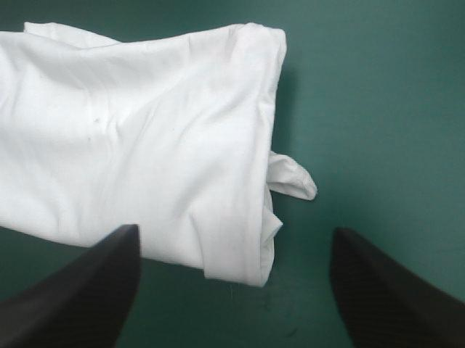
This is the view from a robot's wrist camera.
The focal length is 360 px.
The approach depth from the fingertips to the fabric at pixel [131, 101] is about 0.174 m.
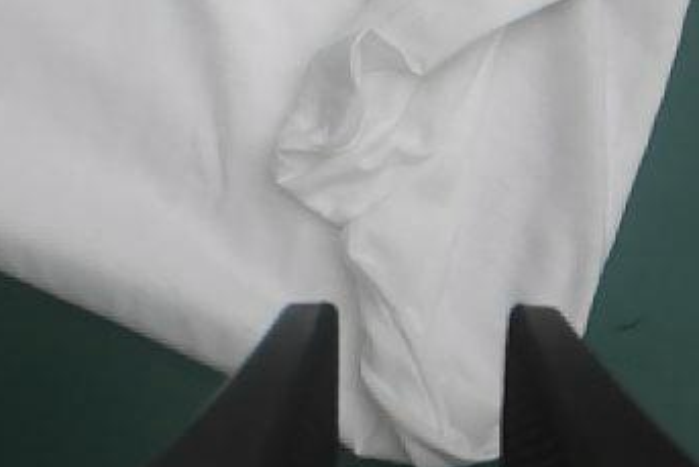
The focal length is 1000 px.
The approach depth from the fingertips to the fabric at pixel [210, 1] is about 0.209 m.
